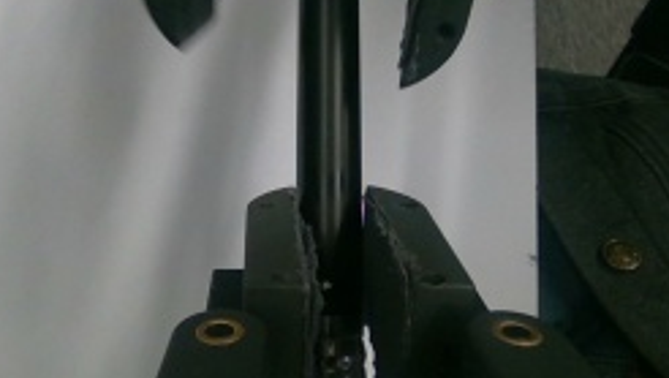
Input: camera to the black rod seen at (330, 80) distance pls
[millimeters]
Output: Around 95 millimeters
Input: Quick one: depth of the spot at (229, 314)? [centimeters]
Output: Around 6.9 centimeters
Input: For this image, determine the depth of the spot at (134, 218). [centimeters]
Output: Around 19.1 centimeters
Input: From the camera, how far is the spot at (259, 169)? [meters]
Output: Around 0.203 meters
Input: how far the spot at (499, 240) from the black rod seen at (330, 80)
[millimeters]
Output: Around 128 millimeters
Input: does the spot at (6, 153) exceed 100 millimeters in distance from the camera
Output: Yes
